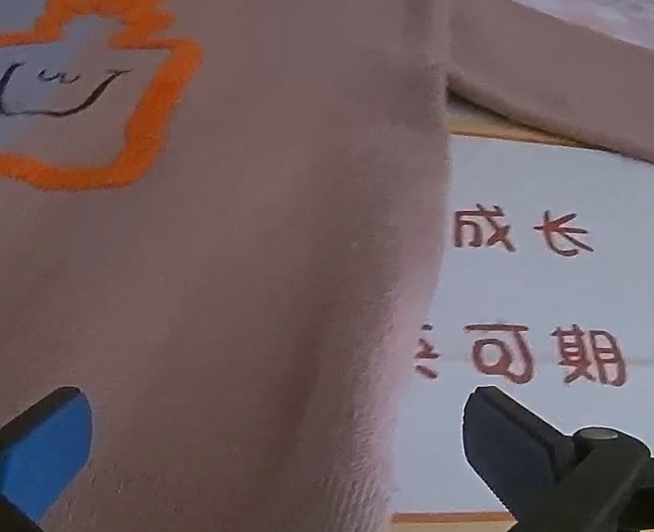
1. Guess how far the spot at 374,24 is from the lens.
14.6 inches
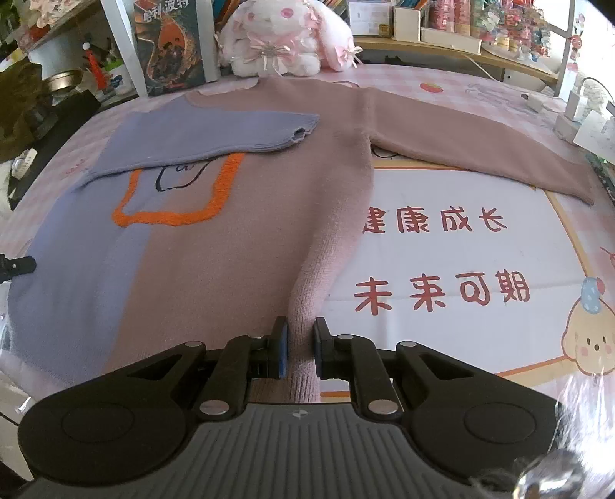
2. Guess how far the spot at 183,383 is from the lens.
2.6 inches
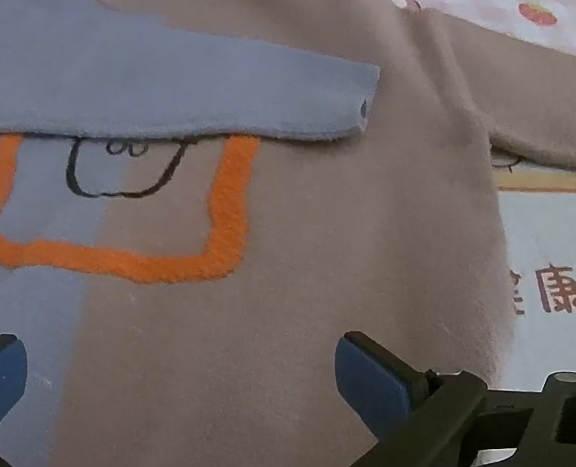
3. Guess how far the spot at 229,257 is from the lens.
9.2 inches
